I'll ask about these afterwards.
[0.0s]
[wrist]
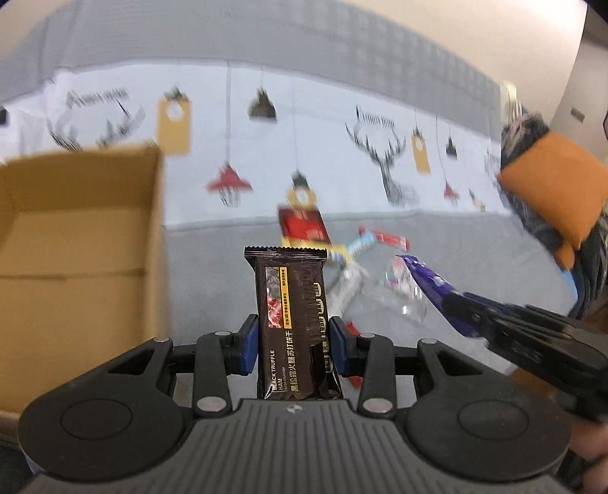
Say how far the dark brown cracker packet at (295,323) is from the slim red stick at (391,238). About 435 mm
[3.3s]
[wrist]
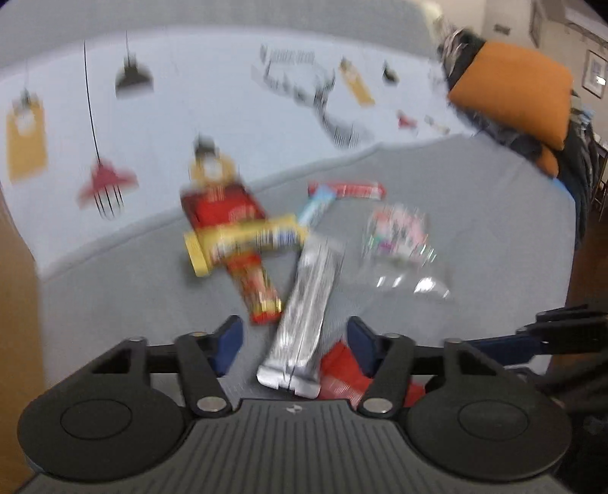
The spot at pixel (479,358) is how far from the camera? About 76 mm
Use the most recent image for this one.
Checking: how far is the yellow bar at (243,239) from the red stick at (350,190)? About 181 mm
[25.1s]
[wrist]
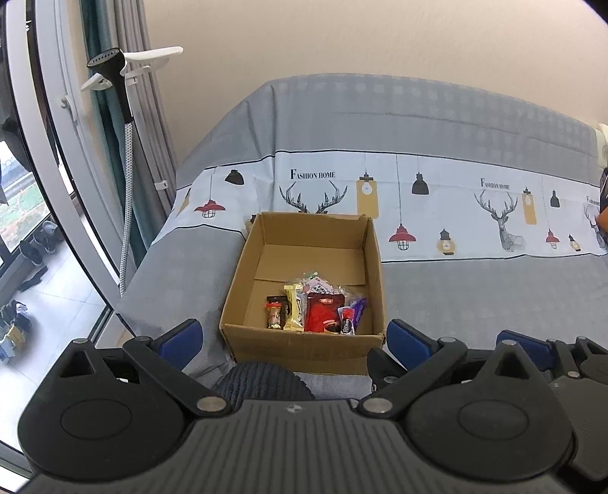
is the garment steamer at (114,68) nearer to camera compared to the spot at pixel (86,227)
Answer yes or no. Yes
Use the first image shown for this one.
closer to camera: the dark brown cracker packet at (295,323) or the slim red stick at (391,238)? The dark brown cracker packet
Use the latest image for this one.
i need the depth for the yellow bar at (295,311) About 562 mm
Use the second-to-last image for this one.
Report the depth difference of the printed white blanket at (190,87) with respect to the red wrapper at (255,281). About 111 mm
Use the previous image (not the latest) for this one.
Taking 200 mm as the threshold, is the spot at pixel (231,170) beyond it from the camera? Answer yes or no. Yes
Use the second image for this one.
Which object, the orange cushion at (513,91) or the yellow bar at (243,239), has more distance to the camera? The orange cushion
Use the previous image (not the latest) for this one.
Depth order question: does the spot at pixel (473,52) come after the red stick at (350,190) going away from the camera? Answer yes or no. Yes
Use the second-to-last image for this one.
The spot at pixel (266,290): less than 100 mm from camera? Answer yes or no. No
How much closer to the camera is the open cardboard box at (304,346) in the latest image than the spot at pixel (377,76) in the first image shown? 146 mm
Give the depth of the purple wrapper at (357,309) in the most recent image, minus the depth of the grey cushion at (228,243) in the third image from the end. 149 mm
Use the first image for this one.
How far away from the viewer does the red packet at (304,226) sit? About 483 mm
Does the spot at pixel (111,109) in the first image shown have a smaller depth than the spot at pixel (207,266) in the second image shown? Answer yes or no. No
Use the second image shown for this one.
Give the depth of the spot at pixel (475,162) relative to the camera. About 532 mm
